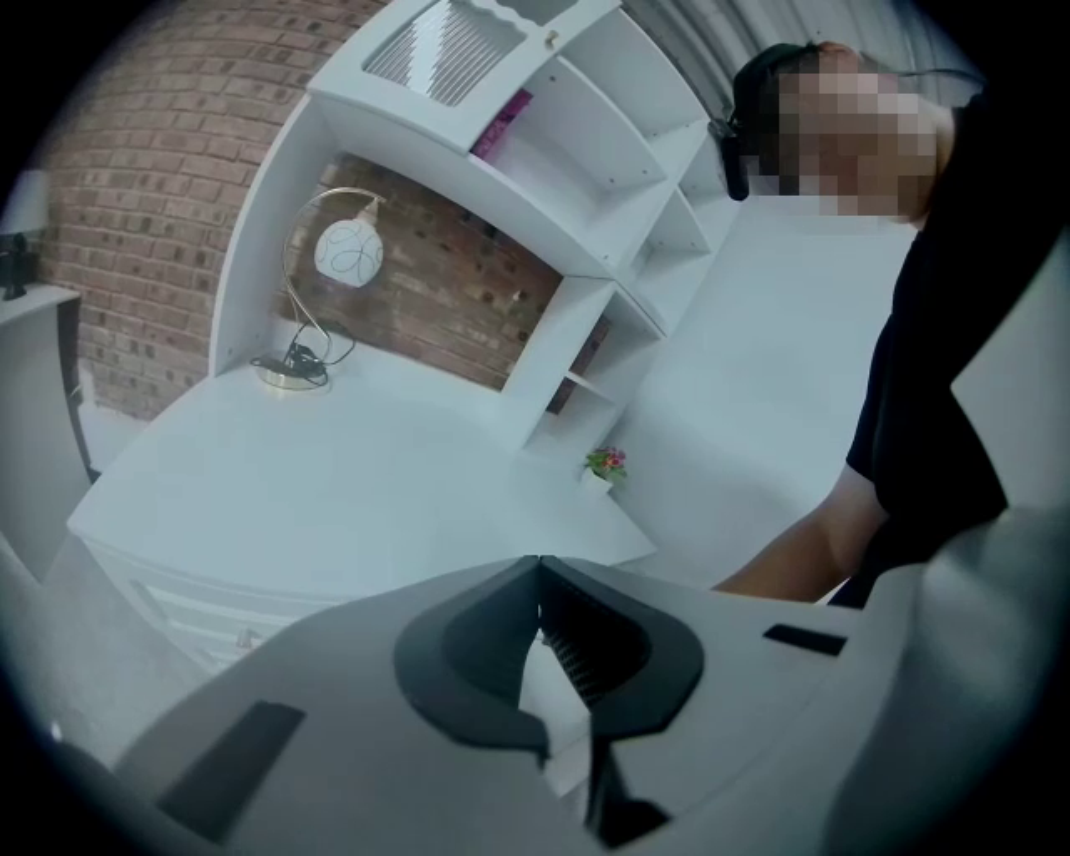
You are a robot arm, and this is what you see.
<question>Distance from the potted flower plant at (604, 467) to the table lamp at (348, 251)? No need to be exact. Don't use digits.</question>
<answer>Seventy-five centimetres</answer>
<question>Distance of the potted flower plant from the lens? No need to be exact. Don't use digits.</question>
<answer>Sixty-seven centimetres</answer>
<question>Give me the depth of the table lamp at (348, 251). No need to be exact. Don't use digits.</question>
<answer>Thirty-four centimetres</answer>
